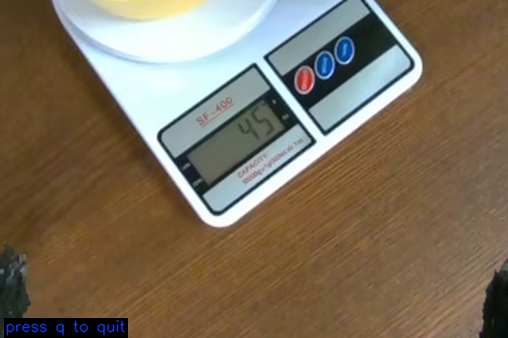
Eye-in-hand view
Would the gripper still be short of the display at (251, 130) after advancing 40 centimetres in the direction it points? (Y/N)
N
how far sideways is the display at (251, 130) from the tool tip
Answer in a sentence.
Laterally, the display at (251, 130) lies away from the gripper tips by 0.6 centimetres left.
